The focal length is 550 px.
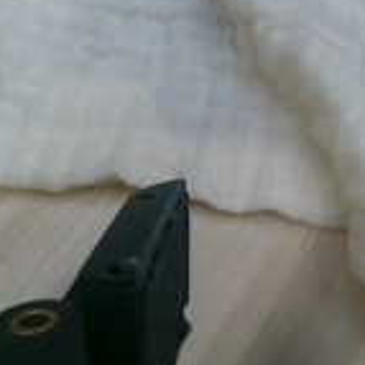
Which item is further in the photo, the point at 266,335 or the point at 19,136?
the point at 19,136

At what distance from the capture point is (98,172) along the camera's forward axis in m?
0.152

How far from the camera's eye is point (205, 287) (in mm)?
136

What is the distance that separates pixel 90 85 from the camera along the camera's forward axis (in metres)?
0.166

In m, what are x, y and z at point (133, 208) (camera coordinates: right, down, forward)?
(-0.007, 0.004, 0.091)

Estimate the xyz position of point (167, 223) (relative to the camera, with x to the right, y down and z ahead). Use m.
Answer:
(-0.002, 0.006, 0.086)

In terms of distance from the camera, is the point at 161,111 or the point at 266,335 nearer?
the point at 266,335

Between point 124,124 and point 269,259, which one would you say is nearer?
point 269,259

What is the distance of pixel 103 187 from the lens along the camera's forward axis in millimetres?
151

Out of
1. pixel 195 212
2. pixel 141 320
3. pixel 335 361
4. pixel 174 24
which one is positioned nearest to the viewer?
pixel 141 320

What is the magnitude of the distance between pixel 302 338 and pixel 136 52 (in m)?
0.098

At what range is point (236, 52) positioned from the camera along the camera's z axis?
0.172 m

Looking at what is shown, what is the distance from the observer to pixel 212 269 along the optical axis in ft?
0.454

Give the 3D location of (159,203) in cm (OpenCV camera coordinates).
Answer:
(-0.3, 0.3, 9.2)

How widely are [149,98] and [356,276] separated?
7.7 centimetres

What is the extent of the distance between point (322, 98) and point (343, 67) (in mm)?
11

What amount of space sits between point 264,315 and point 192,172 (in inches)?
1.70

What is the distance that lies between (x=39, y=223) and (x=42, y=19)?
69 mm

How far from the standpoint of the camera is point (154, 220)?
0.085 metres

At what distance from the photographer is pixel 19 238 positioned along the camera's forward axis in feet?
0.472

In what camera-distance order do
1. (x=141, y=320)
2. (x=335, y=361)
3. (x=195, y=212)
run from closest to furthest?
(x=141, y=320) < (x=335, y=361) < (x=195, y=212)

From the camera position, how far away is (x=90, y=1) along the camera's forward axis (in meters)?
0.183

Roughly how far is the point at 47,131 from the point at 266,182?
0.203ft
